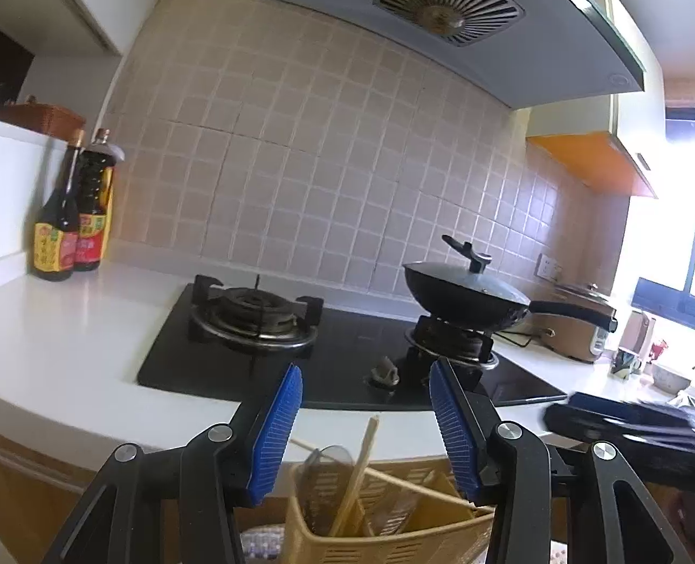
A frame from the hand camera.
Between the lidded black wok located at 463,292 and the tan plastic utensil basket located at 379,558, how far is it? 47.4cm
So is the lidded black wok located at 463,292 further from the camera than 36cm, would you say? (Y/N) Y
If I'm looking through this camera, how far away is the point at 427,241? 93.3cm
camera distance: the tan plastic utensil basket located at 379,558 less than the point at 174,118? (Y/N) Y
